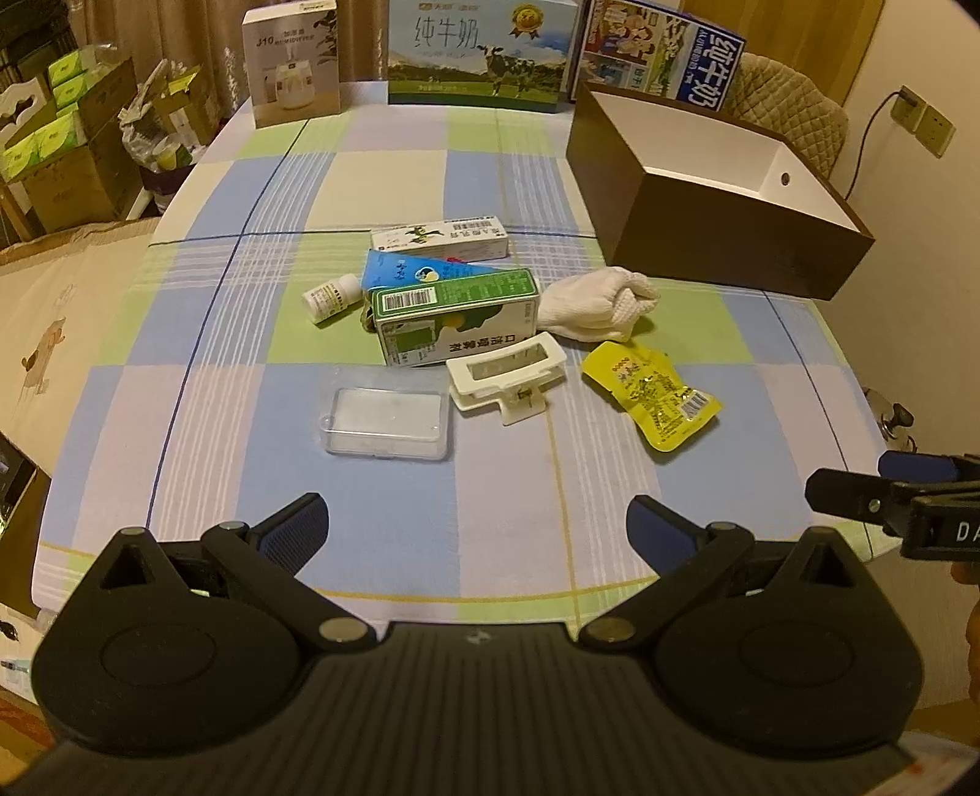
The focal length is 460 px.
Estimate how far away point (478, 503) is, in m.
0.292
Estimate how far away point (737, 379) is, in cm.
37.6
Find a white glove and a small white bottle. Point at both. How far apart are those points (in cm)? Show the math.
White glove: at (600, 305), depth ≈ 33.4 cm
Small white bottle: at (342, 291), depth ≈ 35.7 cm
Difference across the image ≈ 20.4 cm
Depth difference = 35.7 - 33.4 = 2.3 cm
Total distance = sqrt(difference across the image^2 + depth difference^2) = sqrt(20.4^2 + 2.3^2) = 20.5 cm
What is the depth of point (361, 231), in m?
0.438
